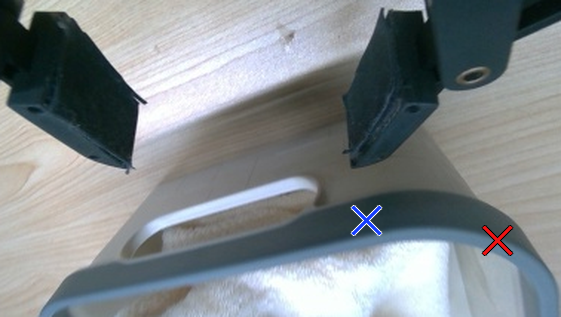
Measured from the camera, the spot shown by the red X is 78 mm away.
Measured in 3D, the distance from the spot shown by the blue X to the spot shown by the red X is 31 mm.
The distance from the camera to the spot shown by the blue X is 87 mm.
